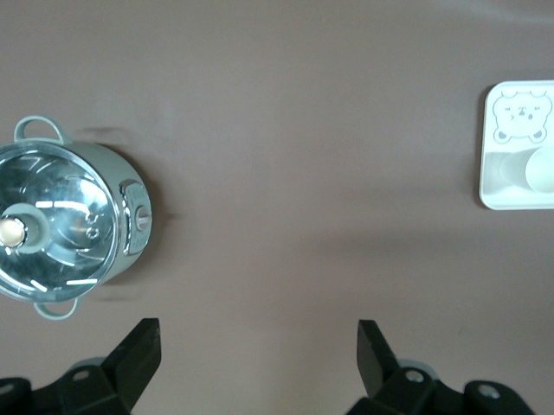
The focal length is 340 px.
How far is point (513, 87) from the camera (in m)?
0.575
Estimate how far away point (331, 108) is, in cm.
59.1
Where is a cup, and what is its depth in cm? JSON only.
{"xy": [540, 169], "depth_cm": 51.4}
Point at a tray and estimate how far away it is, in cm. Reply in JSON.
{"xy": [495, 177], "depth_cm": 59.7}
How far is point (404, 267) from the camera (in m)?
0.629
